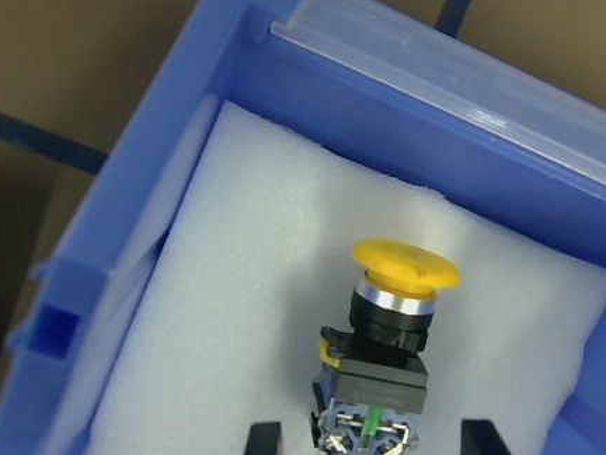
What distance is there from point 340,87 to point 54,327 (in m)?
0.115

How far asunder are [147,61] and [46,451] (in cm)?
16.3

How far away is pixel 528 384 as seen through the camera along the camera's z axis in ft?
0.860

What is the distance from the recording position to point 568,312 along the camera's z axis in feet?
0.847

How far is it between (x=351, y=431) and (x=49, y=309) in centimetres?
12.4

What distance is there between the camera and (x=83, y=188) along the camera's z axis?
0.264 meters

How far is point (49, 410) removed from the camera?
13.5 centimetres

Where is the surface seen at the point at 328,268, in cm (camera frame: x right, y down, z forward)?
(1.0, 1.6, 24.8)

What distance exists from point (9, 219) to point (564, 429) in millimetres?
237

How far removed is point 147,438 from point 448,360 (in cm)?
12.0

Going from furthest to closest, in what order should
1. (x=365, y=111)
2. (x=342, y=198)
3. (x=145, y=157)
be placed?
1. (x=342, y=198)
2. (x=365, y=111)
3. (x=145, y=157)

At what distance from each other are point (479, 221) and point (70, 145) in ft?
0.533

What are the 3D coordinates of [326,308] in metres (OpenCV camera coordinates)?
(0.009, 0.031, 0.251)

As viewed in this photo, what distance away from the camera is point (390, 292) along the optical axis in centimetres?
21.8

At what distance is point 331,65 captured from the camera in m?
0.199

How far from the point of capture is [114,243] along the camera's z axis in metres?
0.135

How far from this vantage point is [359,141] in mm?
233

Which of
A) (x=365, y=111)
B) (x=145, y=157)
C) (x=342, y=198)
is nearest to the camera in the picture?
(x=145, y=157)

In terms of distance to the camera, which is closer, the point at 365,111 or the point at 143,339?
the point at 365,111

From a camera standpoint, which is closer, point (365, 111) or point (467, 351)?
point (365, 111)

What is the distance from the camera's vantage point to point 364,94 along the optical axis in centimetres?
20.4

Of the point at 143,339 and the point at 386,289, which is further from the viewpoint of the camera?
the point at 143,339

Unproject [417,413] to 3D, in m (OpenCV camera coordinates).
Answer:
(0.038, 0.062, 0.218)
